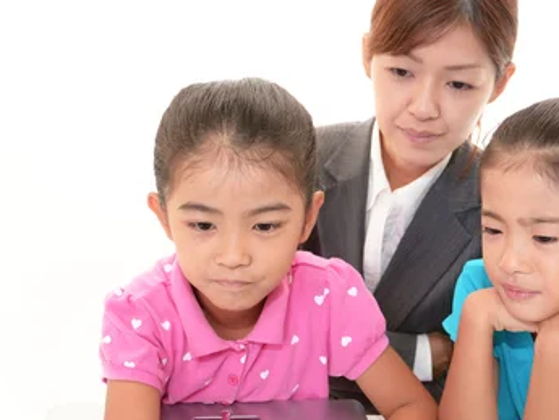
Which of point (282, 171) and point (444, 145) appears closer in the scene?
point (282, 171)

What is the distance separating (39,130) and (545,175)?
2210 millimetres

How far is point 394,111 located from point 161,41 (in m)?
1.54

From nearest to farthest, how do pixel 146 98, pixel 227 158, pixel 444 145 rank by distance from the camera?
pixel 227 158 < pixel 444 145 < pixel 146 98

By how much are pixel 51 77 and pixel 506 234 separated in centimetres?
222

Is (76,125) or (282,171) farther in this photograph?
(76,125)

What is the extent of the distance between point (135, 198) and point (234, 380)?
1.76m

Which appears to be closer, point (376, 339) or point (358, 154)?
point (376, 339)

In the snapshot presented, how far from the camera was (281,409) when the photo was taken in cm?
146

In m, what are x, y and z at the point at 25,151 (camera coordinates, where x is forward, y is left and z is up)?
(3.27, 0.74, 0.17)

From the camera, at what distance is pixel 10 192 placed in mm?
3186

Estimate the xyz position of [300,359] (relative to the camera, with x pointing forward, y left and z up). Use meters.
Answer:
(1.52, -0.03, -0.20)

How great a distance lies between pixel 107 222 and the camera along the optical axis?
10.4 ft

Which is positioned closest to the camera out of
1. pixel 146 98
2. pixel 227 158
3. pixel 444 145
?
pixel 227 158

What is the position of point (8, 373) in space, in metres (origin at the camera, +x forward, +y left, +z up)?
(2.70, 0.65, -0.39)

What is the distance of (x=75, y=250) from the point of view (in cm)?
310

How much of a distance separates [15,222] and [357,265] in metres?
1.41

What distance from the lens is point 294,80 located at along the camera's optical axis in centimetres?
318

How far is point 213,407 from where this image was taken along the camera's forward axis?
147 cm

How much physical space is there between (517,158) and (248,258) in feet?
1.15

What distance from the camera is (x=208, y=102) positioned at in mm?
1392

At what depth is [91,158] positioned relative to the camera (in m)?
3.26

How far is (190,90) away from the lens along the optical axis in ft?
4.67
